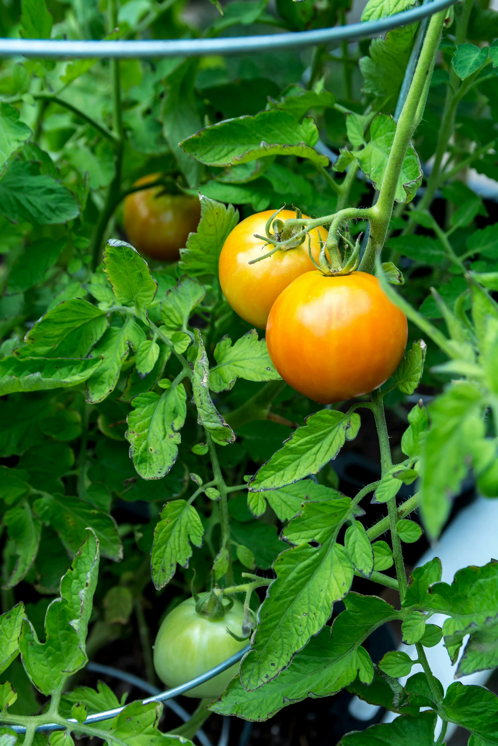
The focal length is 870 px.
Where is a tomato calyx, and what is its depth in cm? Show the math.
Position in the image: (281, 234)
Opposite edges: (249, 263), (302, 216)
Size in pixels = sqrt((302 - 249)**2 + (263 - 216)**2) = 71 px
Actual size ~ 3.6 cm
Distance from the camera = focal length * actual size / size in pixels = 870 * 3.6 / 71 = 44.1 cm
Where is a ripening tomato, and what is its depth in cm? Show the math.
Position in the image: (335, 335)
Opposite edges: (266, 335), (407, 335)
Size in pixels = 407 - 266 = 141 px
Actual size ~ 6.5 cm
Distance from the camera = focal length * actual size / size in pixels = 870 * 6.5 / 141 = 40.1 cm
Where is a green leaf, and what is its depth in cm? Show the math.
Position in the image: (300, 590)
Opposite edges: (254, 689), (342, 497)
Size in pixels = sqrt((342 - 254)**2 + (689 - 497)**2) = 211 px
Actual size ~ 9.9 cm
Distance from the camera = focal length * actual size / size in pixels = 870 * 9.9 / 211 = 40.8 cm
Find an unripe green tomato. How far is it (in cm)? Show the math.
Position in the image: (197, 647)
Opposite edges: (165, 683), (238, 600)
Size in pixels = sqrt((238 - 165)**2 + (683 - 600)**2) = 111 px
Actual size ~ 6.2 cm
Distance from the camera = focal length * actual size / size in pixels = 870 * 6.2 / 111 = 48.6 cm
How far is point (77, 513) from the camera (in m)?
0.55
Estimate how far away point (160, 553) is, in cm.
45.4
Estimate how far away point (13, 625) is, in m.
0.45
